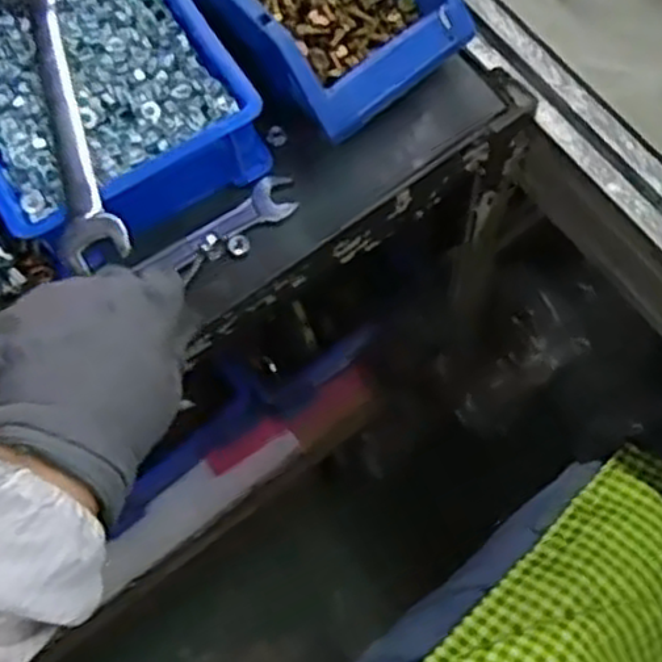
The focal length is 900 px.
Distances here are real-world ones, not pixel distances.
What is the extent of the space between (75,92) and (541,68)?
0.282m

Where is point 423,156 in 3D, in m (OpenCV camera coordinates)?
(0.055, -0.102, 0.531)

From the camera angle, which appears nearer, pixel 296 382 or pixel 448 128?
pixel 448 128

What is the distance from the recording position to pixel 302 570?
1121mm

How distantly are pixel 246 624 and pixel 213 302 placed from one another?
73.1cm

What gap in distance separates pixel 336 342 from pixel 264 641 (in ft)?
1.477

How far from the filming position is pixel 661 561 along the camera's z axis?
590mm

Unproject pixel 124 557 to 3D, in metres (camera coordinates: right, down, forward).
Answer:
(-0.191, 0.210, 0.843)

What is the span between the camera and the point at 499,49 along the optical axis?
0.572 metres

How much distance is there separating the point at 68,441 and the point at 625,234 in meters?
0.341

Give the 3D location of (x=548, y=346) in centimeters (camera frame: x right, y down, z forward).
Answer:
(24.3, 1.7, 100.0)

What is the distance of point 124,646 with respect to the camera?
1092 mm

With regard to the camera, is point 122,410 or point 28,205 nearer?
point 122,410

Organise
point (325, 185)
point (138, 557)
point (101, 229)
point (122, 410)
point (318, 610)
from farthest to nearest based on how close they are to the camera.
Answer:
point (318, 610)
point (138, 557)
point (325, 185)
point (101, 229)
point (122, 410)

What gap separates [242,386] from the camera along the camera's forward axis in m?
0.813

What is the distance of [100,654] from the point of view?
1.083m

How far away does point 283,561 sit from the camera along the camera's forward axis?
1.114 meters

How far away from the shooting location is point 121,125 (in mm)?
513

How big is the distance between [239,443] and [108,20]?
0.466m

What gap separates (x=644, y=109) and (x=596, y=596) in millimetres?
305

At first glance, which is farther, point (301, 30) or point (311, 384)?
point (311, 384)

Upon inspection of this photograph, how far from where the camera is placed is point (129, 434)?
1.323 ft

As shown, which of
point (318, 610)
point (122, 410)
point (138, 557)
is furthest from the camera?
point (318, 610)
